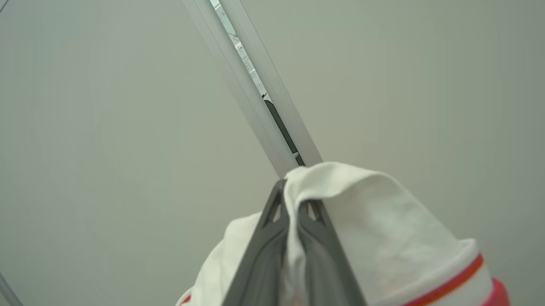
### Camera distance of the spot at pixel x=260, y=163 (millimetres)?
476

### Could you estimate how far the spot at pixel x=46, y=14 is from the camera (millimetres)?
547

### What's the distance to the spot at pixel x=499, y=24 from the camera position (millimetres)?
333

### From this vantage point, how far off is the spot at pixel x=122, y=225 (millimetres)?
607

### As seen in the photo, which lies farther from the camera: the spot at pixel x=197, y=215 or the spot at pixel x=471, y=52?
spot at pixel x=197, y=215

